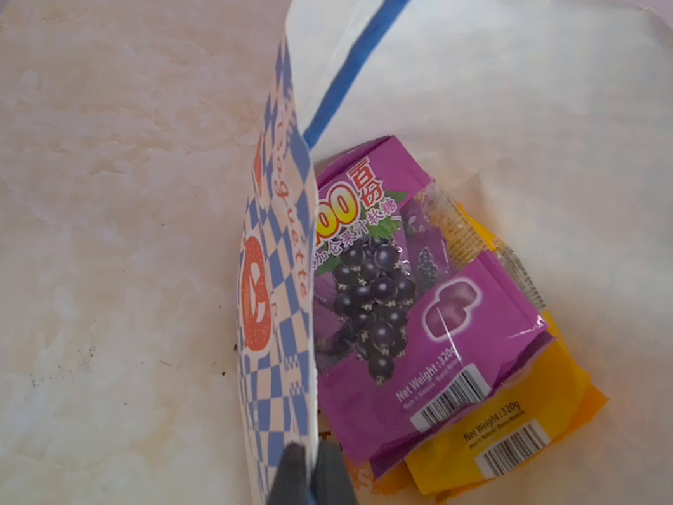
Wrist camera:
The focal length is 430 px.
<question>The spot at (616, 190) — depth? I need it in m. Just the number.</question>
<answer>0.263</answer>
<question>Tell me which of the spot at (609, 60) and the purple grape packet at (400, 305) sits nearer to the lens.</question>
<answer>spot at (609, 60)</answer>
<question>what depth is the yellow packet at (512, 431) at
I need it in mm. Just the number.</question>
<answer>277</answer>
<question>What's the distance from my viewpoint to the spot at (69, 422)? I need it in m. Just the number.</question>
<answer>0.287</answer>
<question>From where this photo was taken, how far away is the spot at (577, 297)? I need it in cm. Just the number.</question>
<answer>30.7</answer>
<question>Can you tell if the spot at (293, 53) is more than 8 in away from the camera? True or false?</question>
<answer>False</answer>
